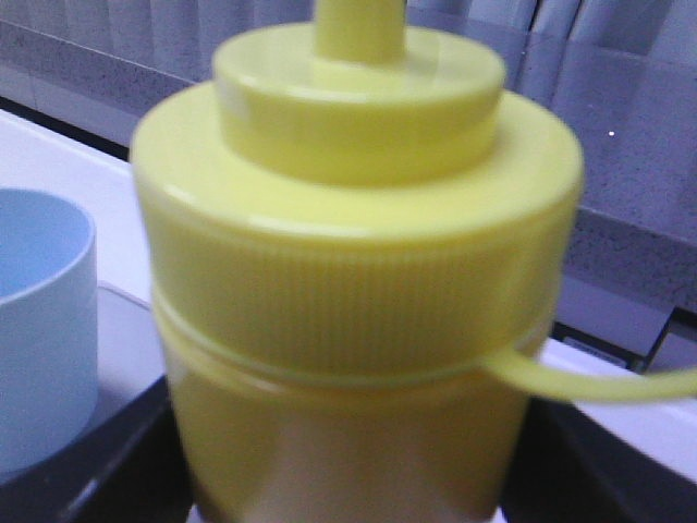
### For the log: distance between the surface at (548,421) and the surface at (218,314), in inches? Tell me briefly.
Best guess: 2.1in.

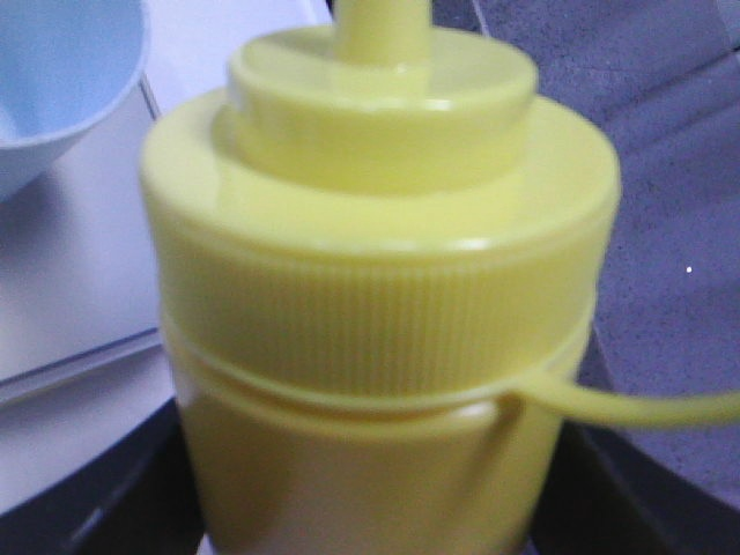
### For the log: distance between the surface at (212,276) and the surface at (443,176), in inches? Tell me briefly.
Best guess: 1.1in.

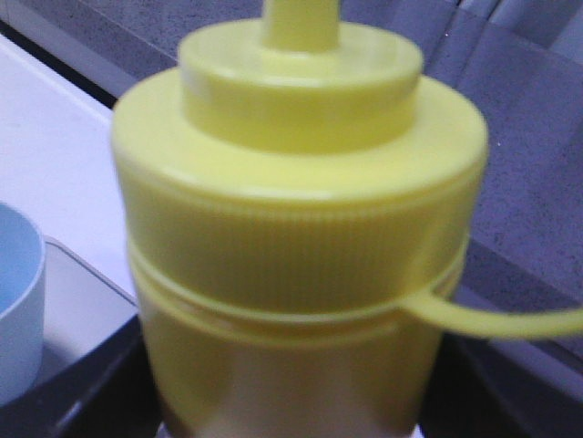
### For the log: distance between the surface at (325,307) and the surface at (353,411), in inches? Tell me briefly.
Best guess: 0.9in.

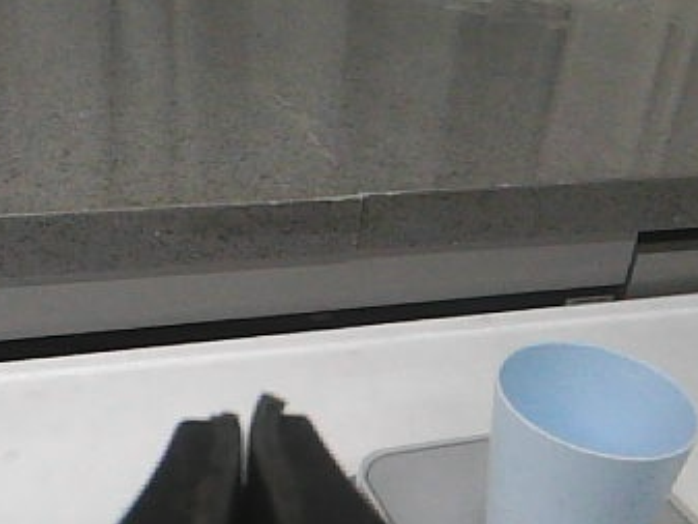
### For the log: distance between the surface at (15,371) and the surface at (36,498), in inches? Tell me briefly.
Best guess: 4.2in.

